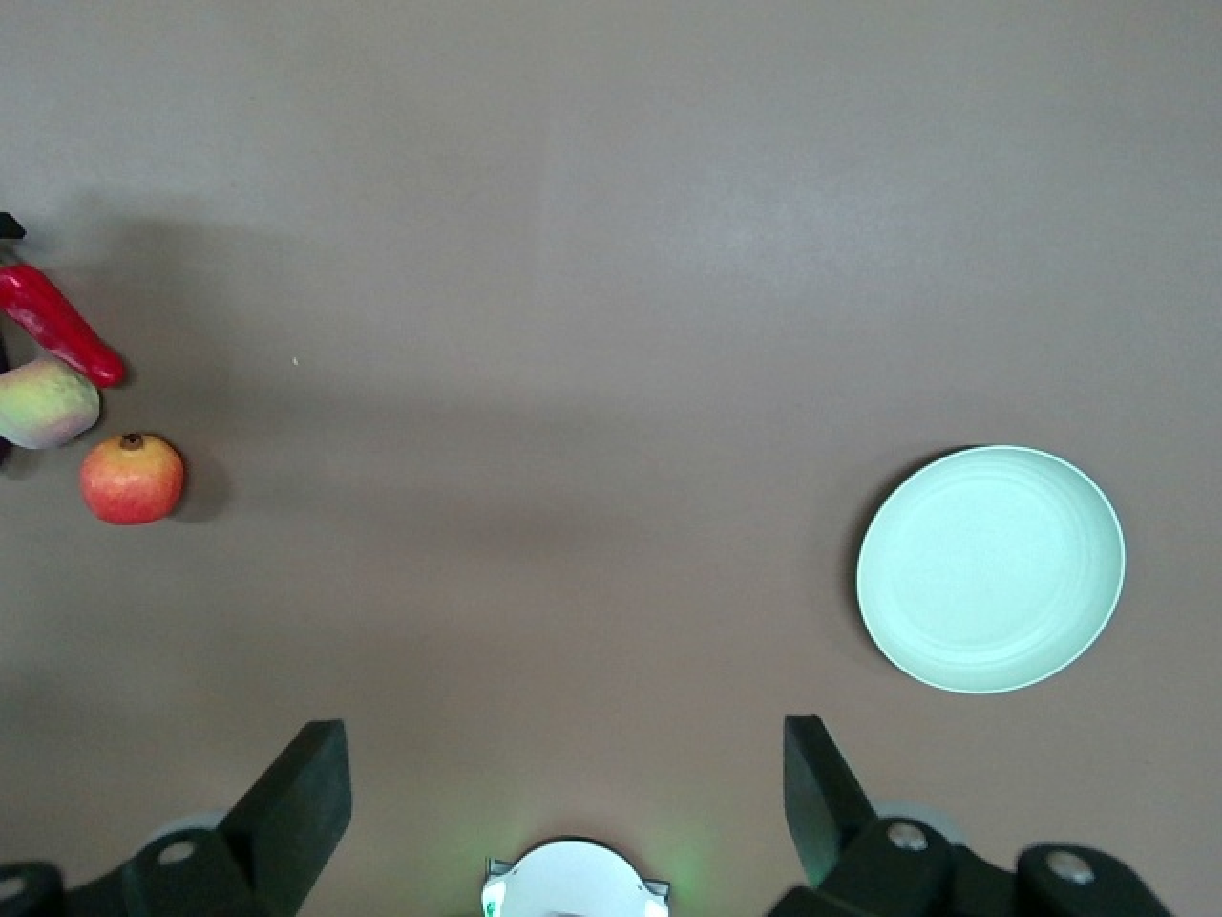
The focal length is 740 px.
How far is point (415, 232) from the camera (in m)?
0.61
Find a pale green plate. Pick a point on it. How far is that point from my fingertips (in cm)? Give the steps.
Where the fingertips would meet: pixel (567, 730), depth ≈ 16.4 cm
Pale green plate: pixel (990, 564), depth ≈ 63.8 cm
Ahead = object depth - fingertip depth = 63.8 - 16.4 = 47.4 cm
Right of the fingertips ≈ 33.5 cm
Down from the fingertips ≈ 3.0 cm
Straight-line distance = √(ahead² + right² + down²) = √(47.4² + 33.5² + 3.0²) = 58.1 cm
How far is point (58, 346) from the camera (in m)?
0.61
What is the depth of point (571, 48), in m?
0.58
